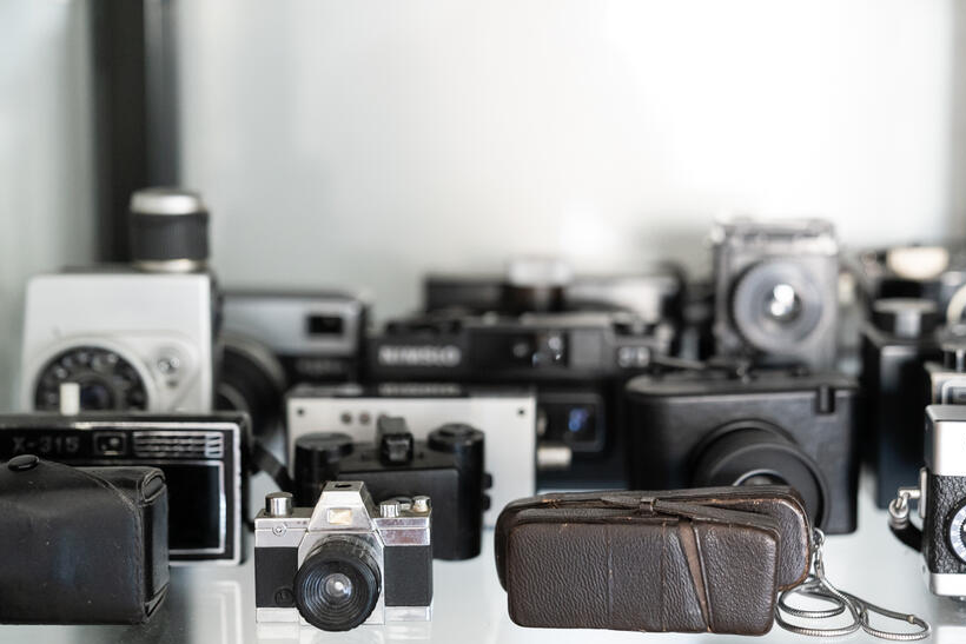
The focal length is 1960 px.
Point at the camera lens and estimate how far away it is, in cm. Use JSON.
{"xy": [760, 463], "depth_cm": 71.9}
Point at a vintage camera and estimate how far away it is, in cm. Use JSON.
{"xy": [538, 360], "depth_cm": 80.9}
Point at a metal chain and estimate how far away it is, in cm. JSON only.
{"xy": [840, 606], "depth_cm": 69.1}
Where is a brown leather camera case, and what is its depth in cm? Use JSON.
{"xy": [654, 559], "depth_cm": 64.3}
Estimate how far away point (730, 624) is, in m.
0.647
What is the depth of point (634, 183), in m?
0.962
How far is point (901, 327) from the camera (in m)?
0.778
